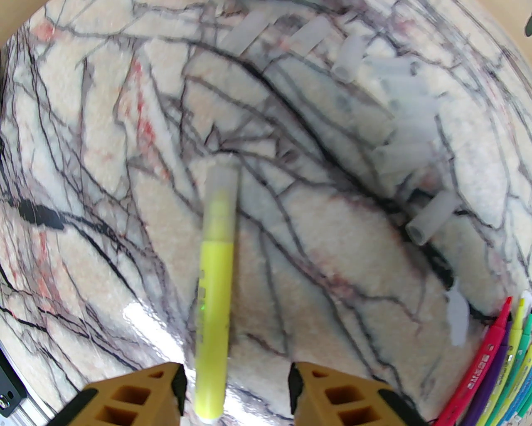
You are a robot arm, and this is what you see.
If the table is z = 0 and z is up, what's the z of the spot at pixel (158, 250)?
0.0 cm
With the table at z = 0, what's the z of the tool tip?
4.3 cm
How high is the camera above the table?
13.9 cm
